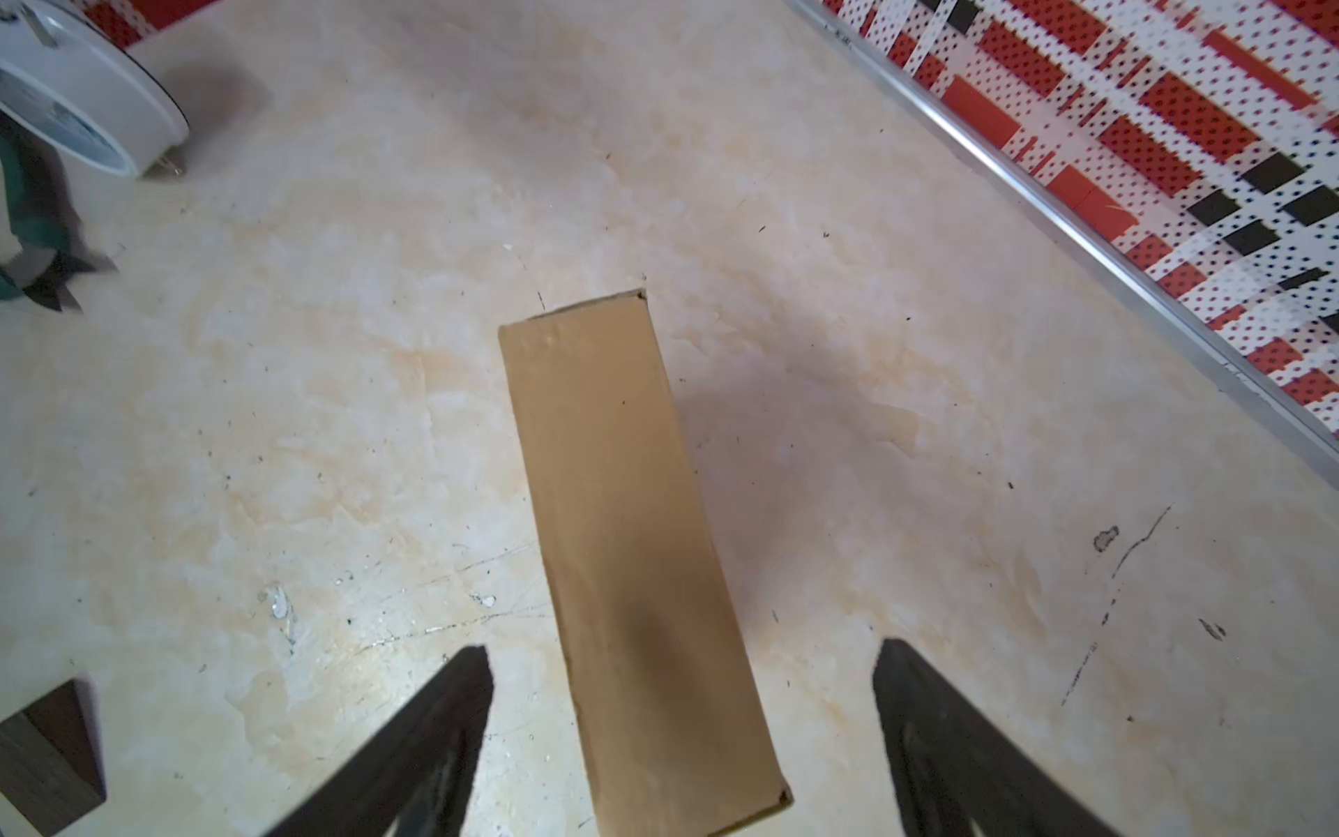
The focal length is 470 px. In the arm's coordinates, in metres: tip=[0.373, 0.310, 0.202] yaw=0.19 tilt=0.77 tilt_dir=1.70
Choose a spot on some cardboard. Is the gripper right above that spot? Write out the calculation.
Cardboard: at (676, 739)
Going straight down, the gripper lands at: (664, 643)
Error right in the picture ≈ 0.003 m
Error up in the picture ≈ -0.023 m
Picture right, in the arm's axes = (cos(yaw), sin(yaw)) = (cos(0.19), sin(0.19)) = (0.982, 0.189)
Picture up, in the arm's axes = (-sin(yaw), cos(yaw)) = (-0.189, 0.982)
Move = error right × picture right + error up × picture up = 0.003 × (0.982, 0.189) + (-0.023) × (-0.189, 0.982) = (0.007, -0.022) m
New position = tip + move = (0.373, 0.310) + (0.007, -0.022) = (0.380, 0.288) m
Distance to move = √(0.007² + (-0.022)²) = 0.023 m
Lined up (within 0.02 m)? 0.023 ≥ 0.02, so no
